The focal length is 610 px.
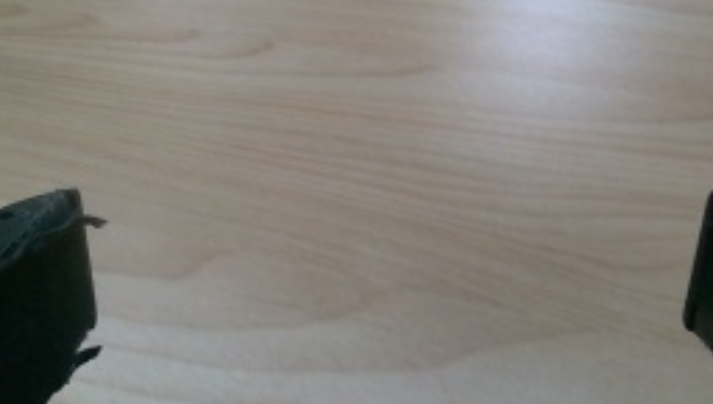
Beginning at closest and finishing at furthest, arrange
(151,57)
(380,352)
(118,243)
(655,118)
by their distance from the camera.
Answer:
(380,352) → (118,243) → (655,118) → (151,57)

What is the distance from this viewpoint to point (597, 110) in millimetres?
218

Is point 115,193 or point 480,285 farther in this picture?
point 115,193

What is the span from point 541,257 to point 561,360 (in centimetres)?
3.2

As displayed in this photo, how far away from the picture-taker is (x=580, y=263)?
183mm

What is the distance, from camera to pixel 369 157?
0.207 meters

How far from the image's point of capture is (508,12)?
0.250 meters

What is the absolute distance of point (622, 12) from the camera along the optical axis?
248mm

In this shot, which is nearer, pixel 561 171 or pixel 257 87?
pixel 561 171

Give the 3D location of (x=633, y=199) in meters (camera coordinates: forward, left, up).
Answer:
(0.195, -0.088, 0.001)

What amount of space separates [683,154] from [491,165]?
0.213ft

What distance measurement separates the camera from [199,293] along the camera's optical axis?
0.178 metres

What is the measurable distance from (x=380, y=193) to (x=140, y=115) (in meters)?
0.094

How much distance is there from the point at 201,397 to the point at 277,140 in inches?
3.55

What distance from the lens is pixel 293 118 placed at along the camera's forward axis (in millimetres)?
218

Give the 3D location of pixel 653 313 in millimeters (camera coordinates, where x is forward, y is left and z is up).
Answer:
(173, -83, -31)

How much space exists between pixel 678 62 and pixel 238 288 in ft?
0.602

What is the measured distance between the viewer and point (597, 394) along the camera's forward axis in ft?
0.526

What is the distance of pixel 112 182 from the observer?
203 millimetres

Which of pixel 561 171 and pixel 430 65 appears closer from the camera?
pixel 561 171

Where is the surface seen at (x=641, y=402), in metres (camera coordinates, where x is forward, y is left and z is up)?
(0.159, -0.073, -0.051)

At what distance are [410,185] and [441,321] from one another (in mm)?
48

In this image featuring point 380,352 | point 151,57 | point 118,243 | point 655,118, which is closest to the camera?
point 380,352
